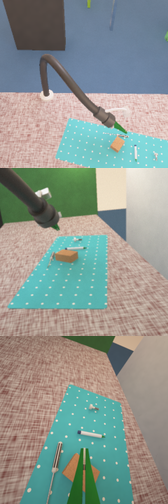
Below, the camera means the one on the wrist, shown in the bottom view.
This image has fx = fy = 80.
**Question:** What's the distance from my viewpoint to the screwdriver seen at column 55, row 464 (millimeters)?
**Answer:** That's 182 millimeters.

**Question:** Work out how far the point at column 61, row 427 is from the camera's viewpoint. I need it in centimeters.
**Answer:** Somewhere near 23.9 centimeters.

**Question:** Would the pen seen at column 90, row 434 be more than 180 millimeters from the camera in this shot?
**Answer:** Yes.

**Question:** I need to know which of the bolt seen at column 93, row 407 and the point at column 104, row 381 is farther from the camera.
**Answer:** The farther one is the point at column 104, row 381.

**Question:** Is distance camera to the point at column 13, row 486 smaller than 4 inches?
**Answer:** No.

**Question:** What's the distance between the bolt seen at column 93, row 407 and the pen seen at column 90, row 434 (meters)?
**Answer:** Just about 0.106 meters.

